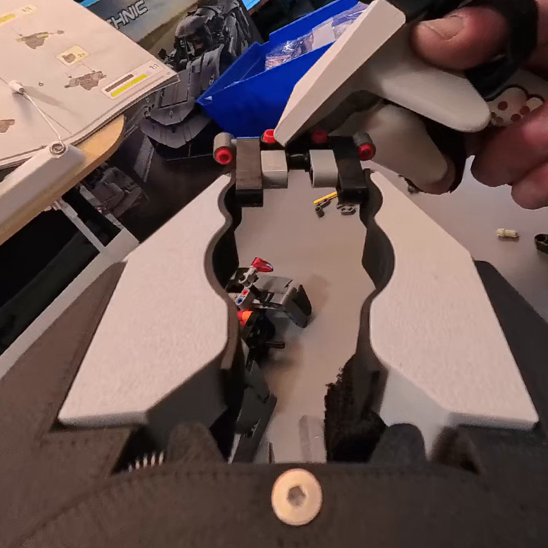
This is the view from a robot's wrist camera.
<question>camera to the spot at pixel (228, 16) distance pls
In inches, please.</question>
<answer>24.0</answer>
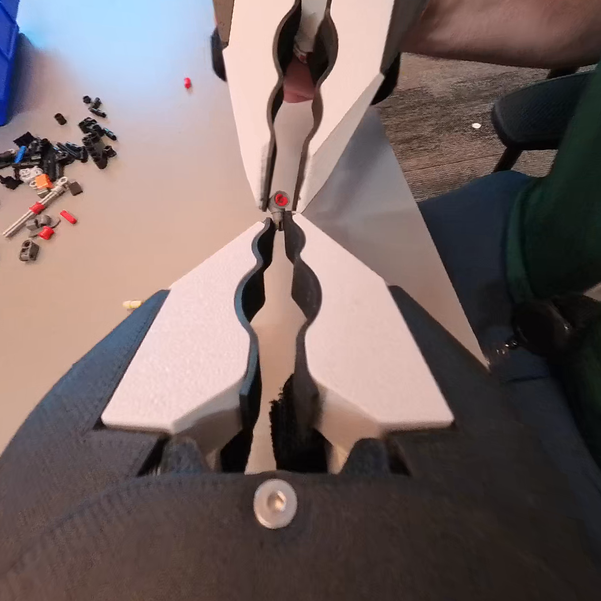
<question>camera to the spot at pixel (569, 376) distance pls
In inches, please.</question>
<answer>9.5</answer>
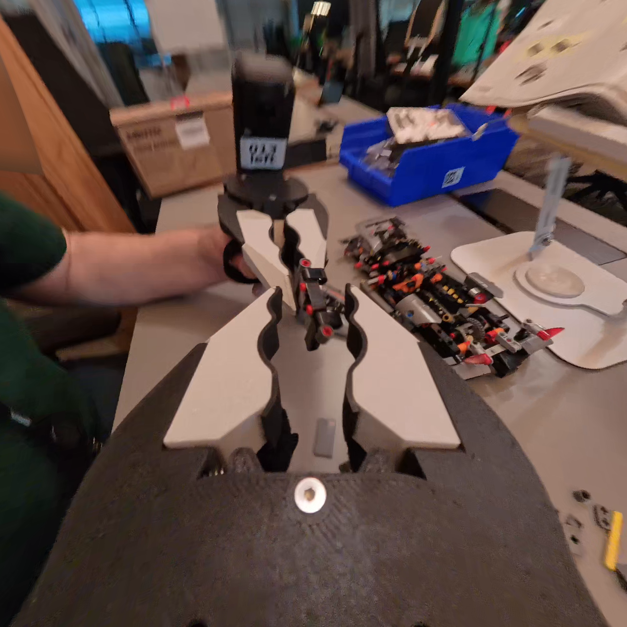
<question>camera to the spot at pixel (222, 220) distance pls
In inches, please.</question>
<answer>7.9</answer>
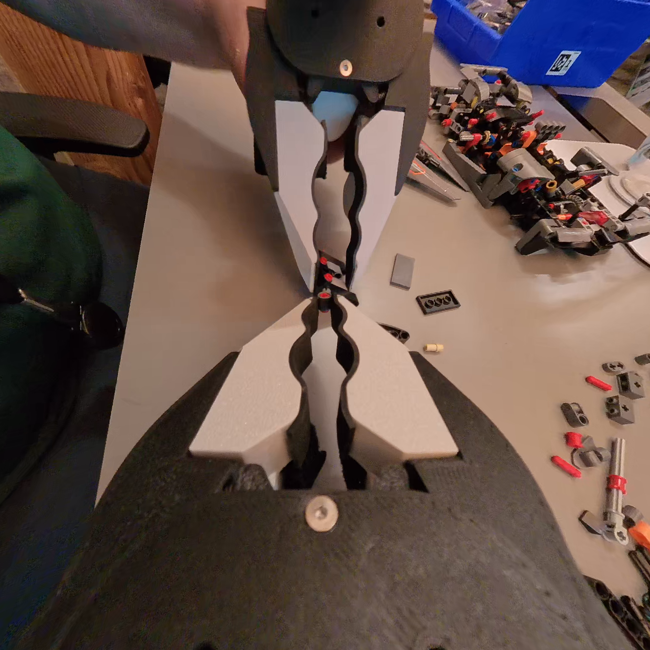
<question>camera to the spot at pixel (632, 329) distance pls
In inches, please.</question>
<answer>9.1</answer>
